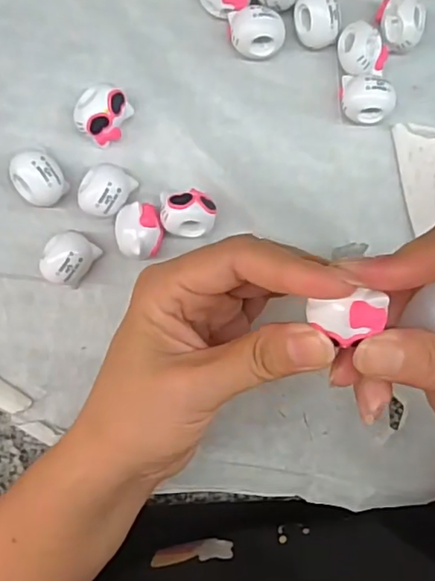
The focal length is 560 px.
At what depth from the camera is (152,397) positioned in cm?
18.9

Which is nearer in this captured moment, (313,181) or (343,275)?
(343,275)

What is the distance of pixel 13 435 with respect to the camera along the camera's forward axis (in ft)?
0.895

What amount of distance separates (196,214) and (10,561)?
6.64 inches

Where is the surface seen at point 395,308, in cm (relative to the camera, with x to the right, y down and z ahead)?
(6.2, 0.6, 19.4)

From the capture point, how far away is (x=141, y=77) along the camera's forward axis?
10.97 inches

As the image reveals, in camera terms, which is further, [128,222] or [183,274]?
[128,222]

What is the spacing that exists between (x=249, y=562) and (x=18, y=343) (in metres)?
0.152

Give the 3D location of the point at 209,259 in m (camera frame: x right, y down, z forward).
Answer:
(-0.002, -0.010, 0.186)

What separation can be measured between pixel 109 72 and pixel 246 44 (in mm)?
67

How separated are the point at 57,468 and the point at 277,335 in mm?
105

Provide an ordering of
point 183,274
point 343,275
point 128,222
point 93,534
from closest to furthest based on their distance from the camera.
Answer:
1. point 343,275
2. point 183,274
3. point 93,534
4. point 128,222

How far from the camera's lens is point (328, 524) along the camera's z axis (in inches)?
10.87

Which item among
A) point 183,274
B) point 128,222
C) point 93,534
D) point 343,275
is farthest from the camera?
point 128,222

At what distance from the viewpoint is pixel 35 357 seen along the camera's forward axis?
0.274 metres

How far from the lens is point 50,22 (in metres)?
0.281

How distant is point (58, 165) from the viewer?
0.892ft

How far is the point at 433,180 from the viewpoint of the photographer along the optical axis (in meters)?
0.283

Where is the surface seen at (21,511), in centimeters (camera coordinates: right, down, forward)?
(-8.0, 9.1, 22.9)

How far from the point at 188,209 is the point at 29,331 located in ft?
0.317

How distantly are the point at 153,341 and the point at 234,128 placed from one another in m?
0.132

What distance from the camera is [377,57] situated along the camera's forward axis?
0.270 metres
